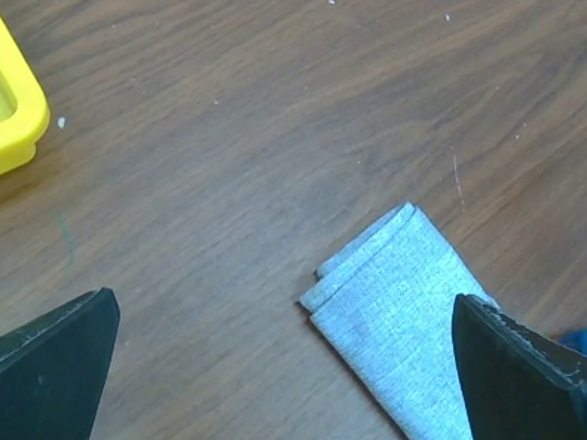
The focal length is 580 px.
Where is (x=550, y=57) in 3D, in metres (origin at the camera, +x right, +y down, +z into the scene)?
(0.189, -0.120, 0.416)

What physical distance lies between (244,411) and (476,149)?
8.71 inches

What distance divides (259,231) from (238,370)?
0.257 feet

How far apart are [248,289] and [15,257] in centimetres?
12.3

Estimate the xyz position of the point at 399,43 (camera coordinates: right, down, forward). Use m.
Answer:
(0.072, -0.120, 0.390)

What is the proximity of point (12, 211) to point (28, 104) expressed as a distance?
0.072 metres

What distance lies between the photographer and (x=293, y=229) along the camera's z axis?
0.340 metres

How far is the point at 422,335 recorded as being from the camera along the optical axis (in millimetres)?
315

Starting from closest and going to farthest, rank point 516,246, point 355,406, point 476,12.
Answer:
point 355,406, point 516,246, point 476,12

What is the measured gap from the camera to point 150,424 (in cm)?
29.8

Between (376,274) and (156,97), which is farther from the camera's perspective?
(156,97)

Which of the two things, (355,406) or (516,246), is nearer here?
(355,406)

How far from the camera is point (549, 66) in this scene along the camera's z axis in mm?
413

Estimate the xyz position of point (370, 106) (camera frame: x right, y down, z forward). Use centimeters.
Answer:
(5.0, -7.3, 37.2)

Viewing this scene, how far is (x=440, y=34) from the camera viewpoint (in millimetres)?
399

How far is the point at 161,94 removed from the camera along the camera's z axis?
1.129 ft

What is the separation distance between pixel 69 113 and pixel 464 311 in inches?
10.56

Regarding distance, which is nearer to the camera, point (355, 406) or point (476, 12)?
point (355, 406)

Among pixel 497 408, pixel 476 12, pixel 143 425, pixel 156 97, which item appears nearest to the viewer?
pixel 497 408

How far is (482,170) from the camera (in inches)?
14.87

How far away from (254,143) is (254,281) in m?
0.083

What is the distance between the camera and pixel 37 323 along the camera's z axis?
119mm

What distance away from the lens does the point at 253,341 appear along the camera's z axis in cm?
31.9
